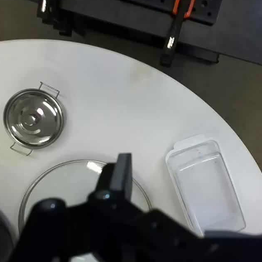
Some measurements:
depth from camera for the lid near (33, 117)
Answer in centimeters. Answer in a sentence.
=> In this image, the depth of the lid near (33, 117) is roughly 49.8 cm.
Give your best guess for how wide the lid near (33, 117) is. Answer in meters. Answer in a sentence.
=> From the image, the width of the lid near (33, 117) is estimated at 0.096 m.
